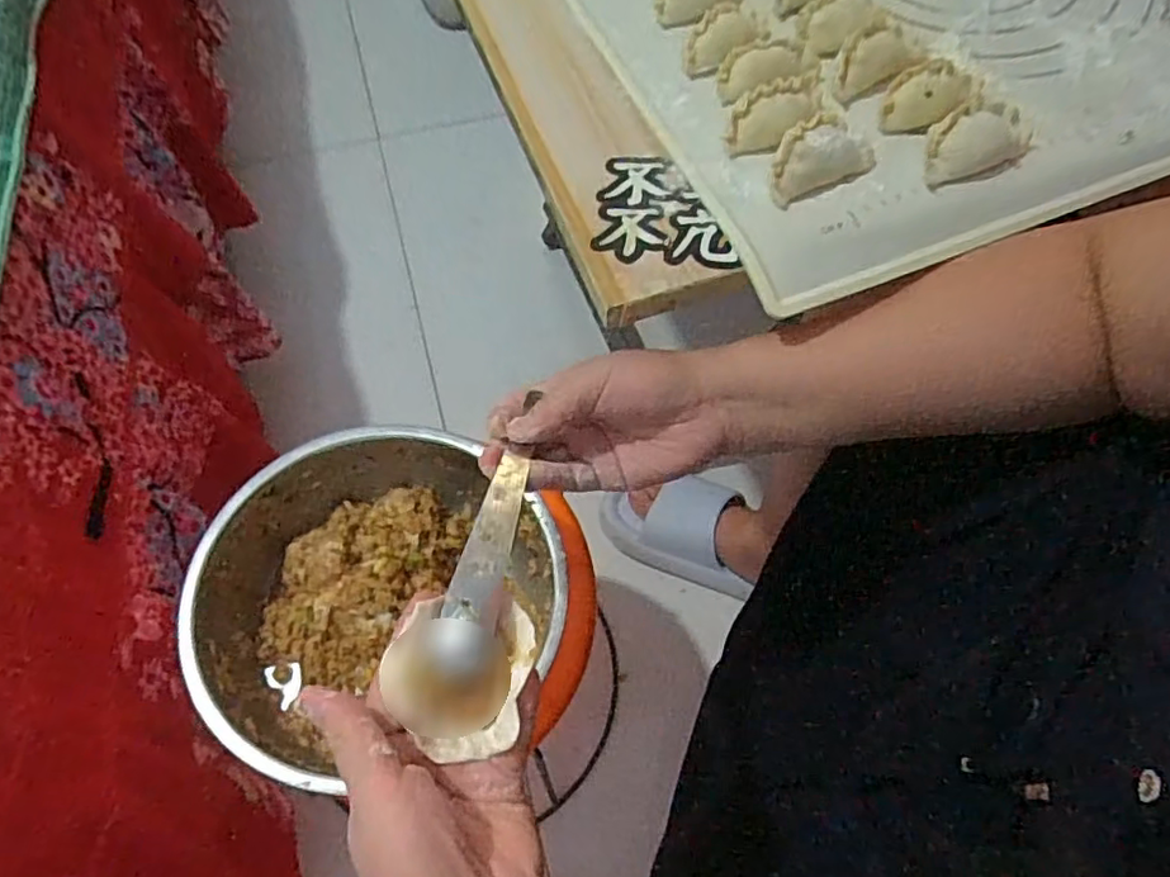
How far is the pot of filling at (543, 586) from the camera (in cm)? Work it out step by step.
Edge pixels: (176, 614), (575, 612)
Real span ≈ 26.4 cm
Span in pixels = √((575 − 176)² + (614 − 612)²) = 399 px
Focal length ≈ 730 px
Distance = focal length × real span / span in pixels = 730 × 26.4 / 399 = 48.3 cm
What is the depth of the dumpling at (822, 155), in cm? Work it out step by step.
Edge pixels: (770, 188), (871, 146)
Real span ≈ 5.5 cm
Span in pixels = √((871 − 770)² + (188 − 146)²) = 109 px
Distance = focal length × real span / span in pixels = 730 × 5.5 / 109 = 36.8 cm
